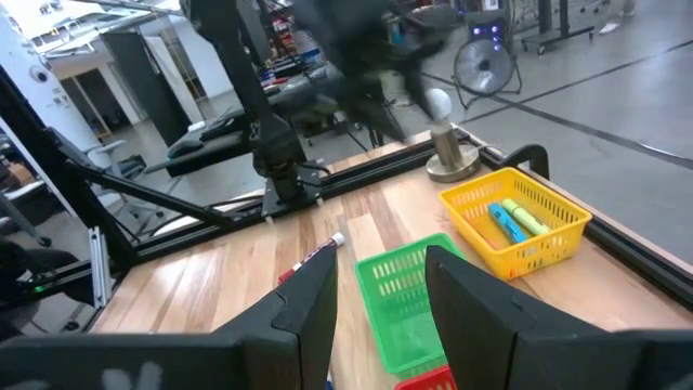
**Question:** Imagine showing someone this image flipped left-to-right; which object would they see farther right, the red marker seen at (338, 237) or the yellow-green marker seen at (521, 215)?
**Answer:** the red marker

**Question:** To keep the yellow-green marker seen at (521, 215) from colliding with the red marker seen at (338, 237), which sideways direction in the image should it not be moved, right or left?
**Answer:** left

